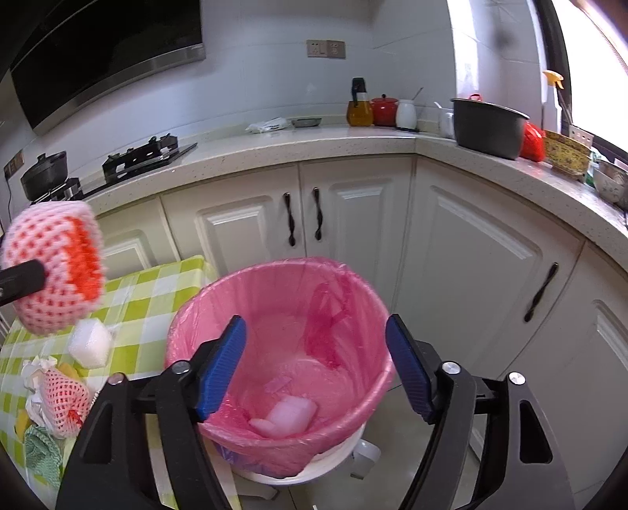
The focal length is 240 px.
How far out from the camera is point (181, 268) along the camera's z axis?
0.449 meters

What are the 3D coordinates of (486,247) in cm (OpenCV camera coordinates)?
(33.9, -2.5, 39.4)

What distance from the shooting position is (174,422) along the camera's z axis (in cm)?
4.9

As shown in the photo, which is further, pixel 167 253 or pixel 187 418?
pixel 167 253

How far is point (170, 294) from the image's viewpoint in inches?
15.12

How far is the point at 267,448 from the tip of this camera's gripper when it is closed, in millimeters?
106

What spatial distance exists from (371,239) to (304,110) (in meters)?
0.666

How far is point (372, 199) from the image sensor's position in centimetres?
57.1

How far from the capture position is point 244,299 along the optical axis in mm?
328

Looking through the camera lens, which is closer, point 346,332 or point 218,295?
point 218,295

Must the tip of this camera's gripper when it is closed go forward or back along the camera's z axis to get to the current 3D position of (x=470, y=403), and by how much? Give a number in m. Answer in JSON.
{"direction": "back", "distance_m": 0.075}

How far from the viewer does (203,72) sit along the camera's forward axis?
669 mm

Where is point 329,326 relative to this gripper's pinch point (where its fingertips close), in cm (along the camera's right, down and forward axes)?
(1.9, 6.4, 22.6)

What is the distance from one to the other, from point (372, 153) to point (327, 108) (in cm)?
62.1

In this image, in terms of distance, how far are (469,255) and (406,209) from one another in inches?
8.90

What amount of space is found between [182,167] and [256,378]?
1.263 ft

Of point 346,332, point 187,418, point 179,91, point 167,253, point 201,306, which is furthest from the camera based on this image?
point 179,91

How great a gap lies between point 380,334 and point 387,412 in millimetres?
681

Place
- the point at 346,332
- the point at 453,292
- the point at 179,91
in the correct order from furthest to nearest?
the point at 179,91 > the point at 453,292 > the point at 346,332

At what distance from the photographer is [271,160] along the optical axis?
0.420m

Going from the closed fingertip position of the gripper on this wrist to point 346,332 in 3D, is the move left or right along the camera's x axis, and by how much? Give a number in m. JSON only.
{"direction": "right", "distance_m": 0.043}

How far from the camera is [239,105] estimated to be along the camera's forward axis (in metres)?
0.801

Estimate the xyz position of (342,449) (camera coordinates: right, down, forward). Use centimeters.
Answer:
(4.1, 28.7, 28.2)

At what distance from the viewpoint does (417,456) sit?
0.541 m

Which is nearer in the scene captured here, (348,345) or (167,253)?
(348,345)

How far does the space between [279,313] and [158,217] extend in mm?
327

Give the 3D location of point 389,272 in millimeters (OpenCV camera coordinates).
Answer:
(231, 40, 730)
